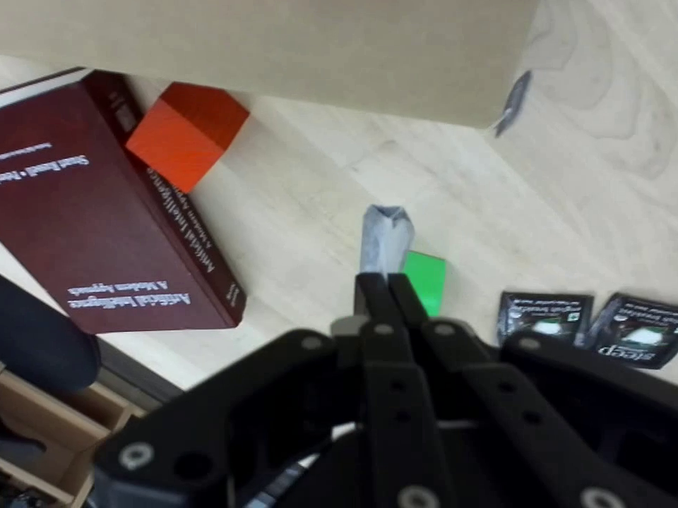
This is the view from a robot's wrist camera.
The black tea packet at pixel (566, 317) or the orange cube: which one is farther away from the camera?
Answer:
the black tea packet
